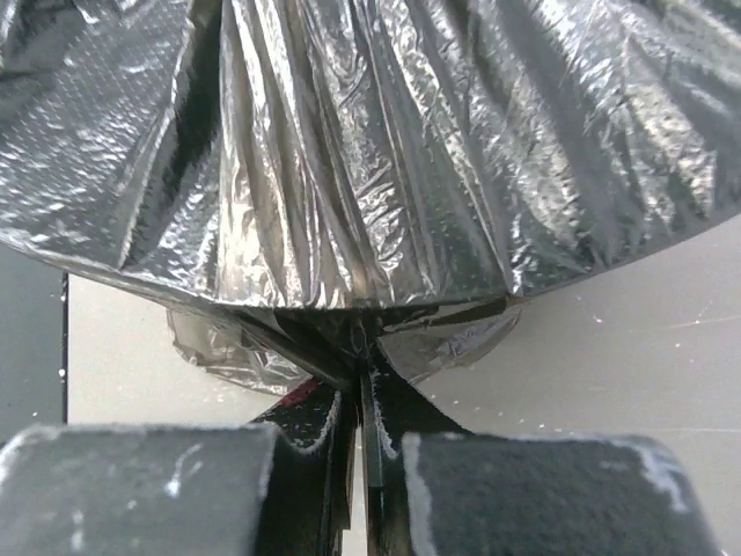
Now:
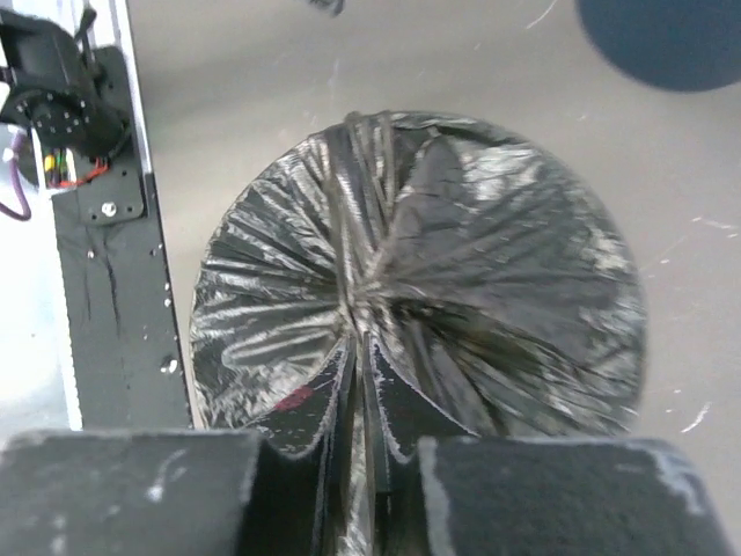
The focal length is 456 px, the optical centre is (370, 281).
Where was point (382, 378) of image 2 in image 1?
on the gripper
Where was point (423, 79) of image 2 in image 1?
out of view
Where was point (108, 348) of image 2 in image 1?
out of view
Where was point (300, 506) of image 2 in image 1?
on the gripper
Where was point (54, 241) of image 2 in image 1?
out of view
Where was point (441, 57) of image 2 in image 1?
out of view
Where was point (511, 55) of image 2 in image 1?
out of view
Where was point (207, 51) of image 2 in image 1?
out of view
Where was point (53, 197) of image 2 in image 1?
out of view
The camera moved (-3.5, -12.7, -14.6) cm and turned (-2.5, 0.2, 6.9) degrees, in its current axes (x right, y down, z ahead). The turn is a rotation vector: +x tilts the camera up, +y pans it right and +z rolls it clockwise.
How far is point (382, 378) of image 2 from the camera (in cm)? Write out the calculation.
In image 1: it moves with the camera, so can't triangulate
Depth ≈ 10.4 cm
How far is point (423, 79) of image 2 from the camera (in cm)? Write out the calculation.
In image 1: out of view, so can't triangulate
Depth ≈ 48.4 cm
